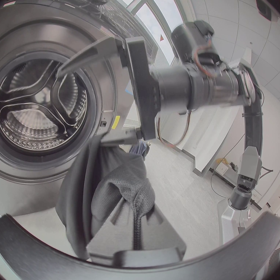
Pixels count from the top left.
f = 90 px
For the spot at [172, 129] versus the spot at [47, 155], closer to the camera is the spot at [47, 155].
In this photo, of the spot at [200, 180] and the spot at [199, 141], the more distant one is the spot at [199, 141].
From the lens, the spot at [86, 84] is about 20.0 centimeters away.
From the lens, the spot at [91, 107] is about 25.1 centimeters away.
